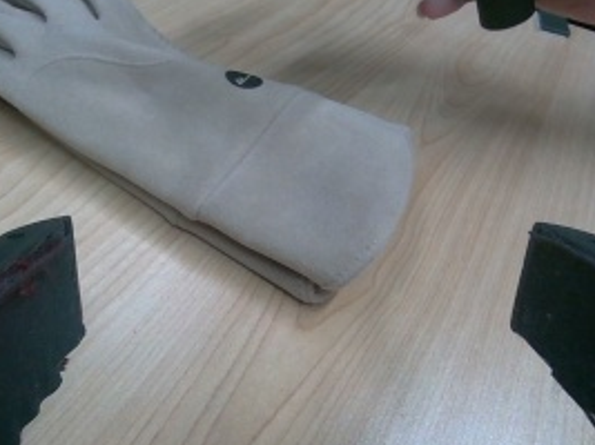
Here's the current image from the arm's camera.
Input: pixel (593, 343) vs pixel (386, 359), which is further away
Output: pixel (386, 359)
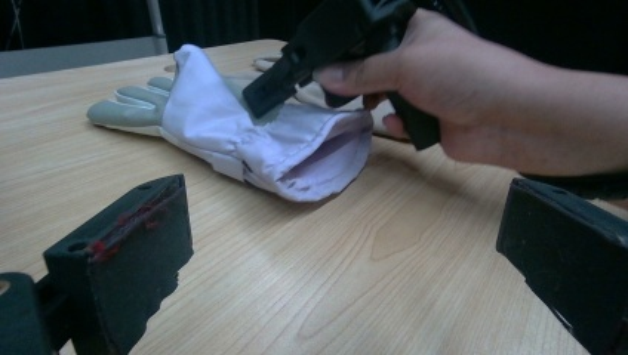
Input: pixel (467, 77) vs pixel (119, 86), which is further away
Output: pixel (119, 86)
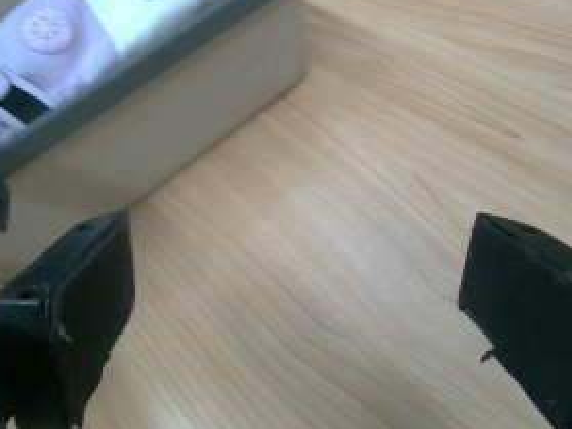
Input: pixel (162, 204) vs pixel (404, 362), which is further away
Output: pixel (162, 204)
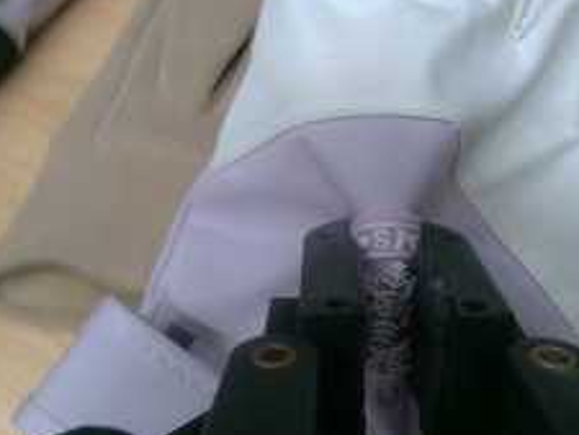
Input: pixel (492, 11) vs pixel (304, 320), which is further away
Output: pixel (492, 11)
